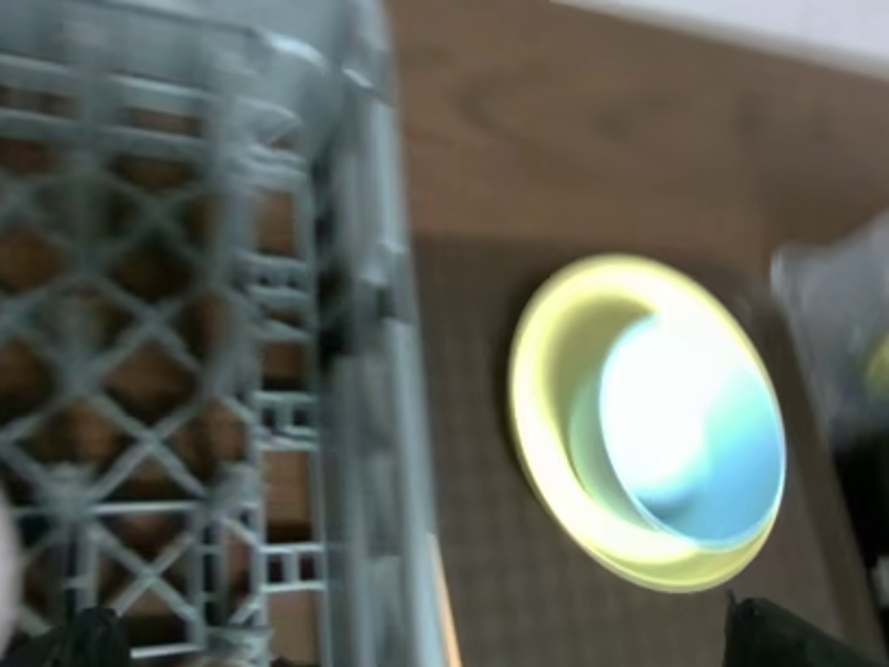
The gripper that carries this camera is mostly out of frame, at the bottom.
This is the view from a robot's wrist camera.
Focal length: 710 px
fingertip approach offset of the yellow plate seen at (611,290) = 32.5 centimeters
lateral correction for the light blue bowl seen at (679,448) = right
the yellow plate left-right relation to gripper = right
